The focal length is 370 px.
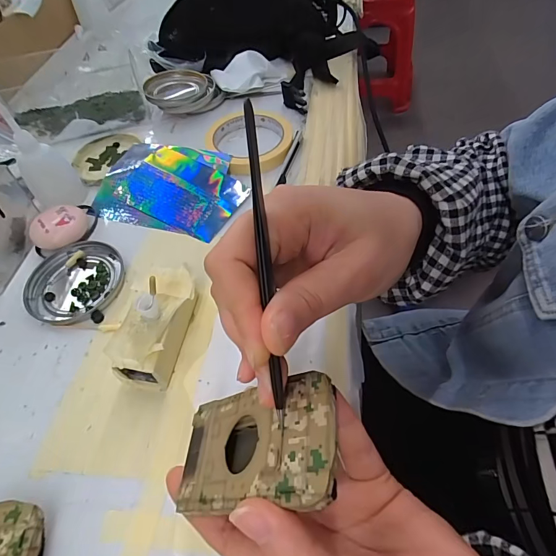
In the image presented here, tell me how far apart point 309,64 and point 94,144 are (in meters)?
0.29

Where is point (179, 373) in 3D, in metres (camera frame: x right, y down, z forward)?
(-0.071, 0.067, 0.275)

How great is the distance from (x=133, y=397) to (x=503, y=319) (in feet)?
0.87

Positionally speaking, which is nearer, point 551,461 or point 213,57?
point 551,461

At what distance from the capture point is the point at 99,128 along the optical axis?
0.44 meters

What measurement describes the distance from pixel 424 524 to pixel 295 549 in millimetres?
73

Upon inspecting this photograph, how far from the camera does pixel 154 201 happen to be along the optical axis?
0.37 meters

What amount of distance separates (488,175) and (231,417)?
10.19 inches

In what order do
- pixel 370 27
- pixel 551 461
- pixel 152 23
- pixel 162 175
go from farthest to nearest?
pixel 370 27, pixel 152 23, pixel 162 175, pixel 551 461

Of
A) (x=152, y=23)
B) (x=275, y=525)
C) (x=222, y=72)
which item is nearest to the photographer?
(x=275, y=525)

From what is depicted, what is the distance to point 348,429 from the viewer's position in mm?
185

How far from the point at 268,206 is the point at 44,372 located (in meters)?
0.23

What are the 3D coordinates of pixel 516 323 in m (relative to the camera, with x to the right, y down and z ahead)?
(0.161, 0.029, 0.258)

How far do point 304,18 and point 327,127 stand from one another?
24.4 cm

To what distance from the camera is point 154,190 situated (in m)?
0.37

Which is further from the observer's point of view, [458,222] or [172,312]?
[172,312]

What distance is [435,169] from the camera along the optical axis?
0.23m

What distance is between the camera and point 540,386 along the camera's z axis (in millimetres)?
237

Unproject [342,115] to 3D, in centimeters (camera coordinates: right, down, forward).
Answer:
(7.6, -19.4, 42.6)

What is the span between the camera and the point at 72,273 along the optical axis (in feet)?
1.07

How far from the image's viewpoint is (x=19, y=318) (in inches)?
12.07

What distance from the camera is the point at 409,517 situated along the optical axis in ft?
0.60

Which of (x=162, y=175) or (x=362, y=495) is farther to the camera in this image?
(x=162, y=175)
